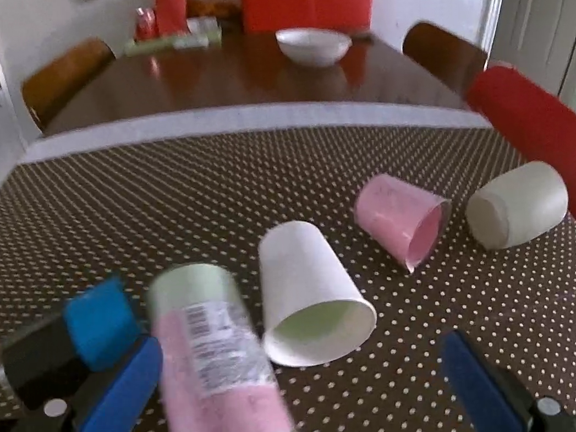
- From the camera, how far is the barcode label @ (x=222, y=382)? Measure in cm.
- 15.6 centimeters.
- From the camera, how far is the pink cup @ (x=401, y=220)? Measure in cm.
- 26.5 centimeters.
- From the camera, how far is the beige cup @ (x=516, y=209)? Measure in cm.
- 27.0 centimeters.
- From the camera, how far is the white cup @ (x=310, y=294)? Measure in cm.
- 19.4 centimeters.
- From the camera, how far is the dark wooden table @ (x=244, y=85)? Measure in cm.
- 58.5 centimeters.
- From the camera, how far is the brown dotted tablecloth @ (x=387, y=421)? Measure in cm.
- 20.3 centimeters.
